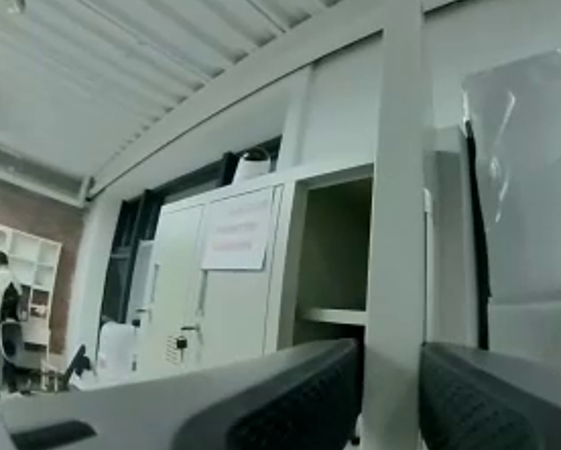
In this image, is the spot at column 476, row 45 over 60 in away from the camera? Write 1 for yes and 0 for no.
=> 0
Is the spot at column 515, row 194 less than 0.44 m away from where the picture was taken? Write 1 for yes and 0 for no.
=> 1
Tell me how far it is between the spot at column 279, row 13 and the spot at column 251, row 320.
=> around 1458 mm
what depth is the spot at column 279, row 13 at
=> around 1377 mm
